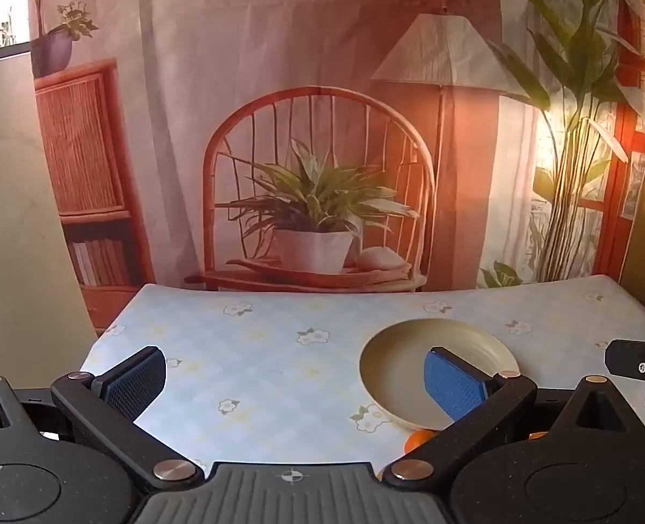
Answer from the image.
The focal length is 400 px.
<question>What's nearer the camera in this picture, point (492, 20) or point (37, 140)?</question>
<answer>point (492, 20)</answer>
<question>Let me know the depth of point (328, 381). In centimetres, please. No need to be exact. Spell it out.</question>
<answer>forty-seven centimetres</answer>
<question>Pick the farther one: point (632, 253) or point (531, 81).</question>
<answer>point (632, 253)</answer>
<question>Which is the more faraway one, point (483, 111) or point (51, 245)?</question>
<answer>point (51, 245)</answer>
